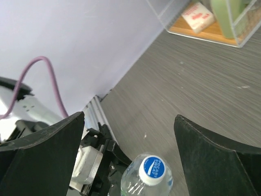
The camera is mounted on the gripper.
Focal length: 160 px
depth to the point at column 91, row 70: 72.8 cm.
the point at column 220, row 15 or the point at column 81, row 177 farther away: The point at column 220, row 15.
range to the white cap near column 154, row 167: 18.6 cm.
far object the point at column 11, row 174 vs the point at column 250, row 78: The point at column 250, row 78.
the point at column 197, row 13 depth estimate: 52.5 cm.
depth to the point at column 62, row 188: 10.6 cm.
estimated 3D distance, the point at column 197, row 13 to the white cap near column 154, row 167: 53.2 cm.
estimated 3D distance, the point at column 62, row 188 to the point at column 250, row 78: 43.3 cm.
